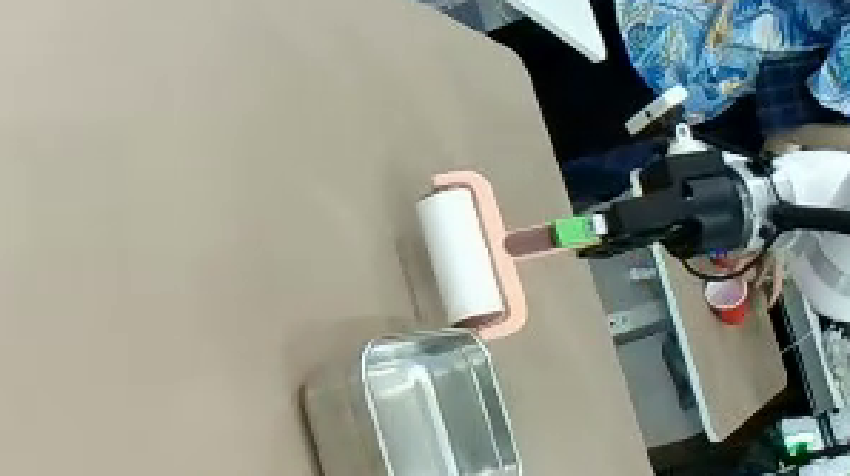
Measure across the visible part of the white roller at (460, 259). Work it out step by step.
Actual size: about 10.0 cm
Edges: (442, 192), (478, 321)
Size in the image = sqrt((478 - 442)^2 + (321 - 192)^2) = 134 px
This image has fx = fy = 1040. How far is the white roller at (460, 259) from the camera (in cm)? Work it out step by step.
Depth = focal length * actual size / size in the image = 1040 * 10.0 / 134 = 77.6 cm
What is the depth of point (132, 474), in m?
0.466
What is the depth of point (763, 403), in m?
2.515
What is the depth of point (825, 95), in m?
1.910
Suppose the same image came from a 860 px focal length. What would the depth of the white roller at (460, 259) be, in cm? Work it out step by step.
Depth = focal length * actual size / size in the image = 860 * 10.0 / 134 = 64.2 cm
